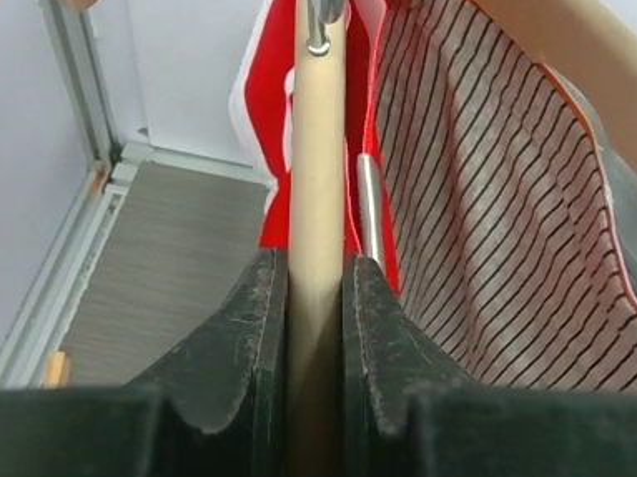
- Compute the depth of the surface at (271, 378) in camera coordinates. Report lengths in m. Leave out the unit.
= 0.092
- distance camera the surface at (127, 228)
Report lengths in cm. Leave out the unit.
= 73.2
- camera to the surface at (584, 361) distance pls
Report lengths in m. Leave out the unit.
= 0.262
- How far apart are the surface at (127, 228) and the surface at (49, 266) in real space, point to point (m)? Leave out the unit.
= 0.089
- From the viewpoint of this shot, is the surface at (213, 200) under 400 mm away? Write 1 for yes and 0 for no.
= 0
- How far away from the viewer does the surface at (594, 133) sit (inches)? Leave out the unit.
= 8.8
